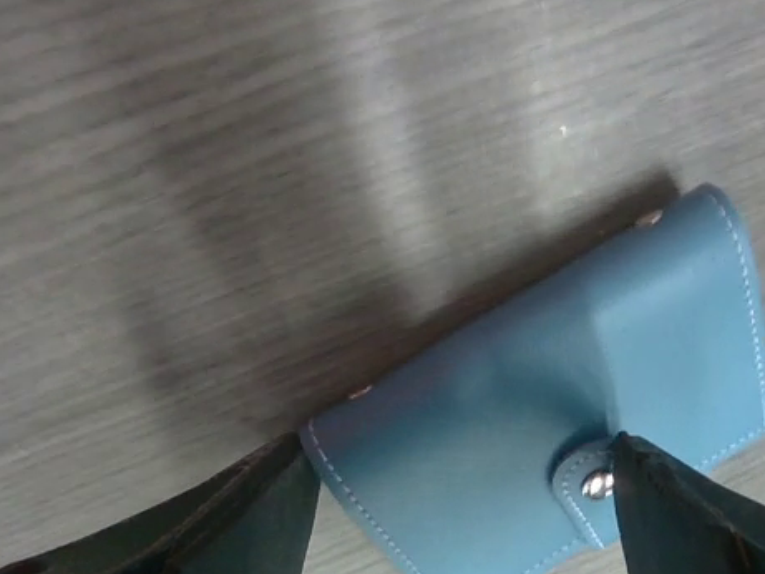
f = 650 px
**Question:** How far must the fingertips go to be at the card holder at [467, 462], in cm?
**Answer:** about 0.5 centimeters

